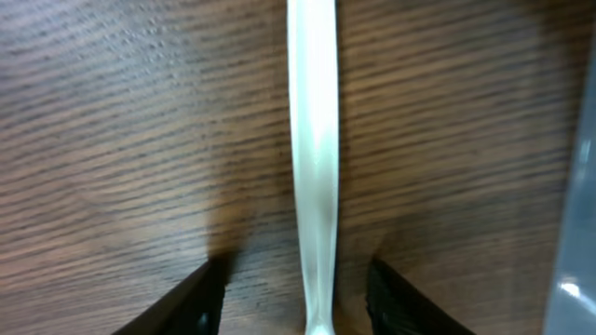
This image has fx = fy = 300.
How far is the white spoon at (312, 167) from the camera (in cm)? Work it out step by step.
Actual size ≈ 1.1 cm
Endpoints: (293, 168), (337, 166)
Apparent size = √((337 − 293)² + (168 − 166)²) = 44 px
Depth = focal length × actual size ÷ apparent size = 300 × 1.1 ÷ 44 = 7.5 cm
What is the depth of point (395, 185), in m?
0.082
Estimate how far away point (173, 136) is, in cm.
7.6
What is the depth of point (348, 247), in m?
0.092
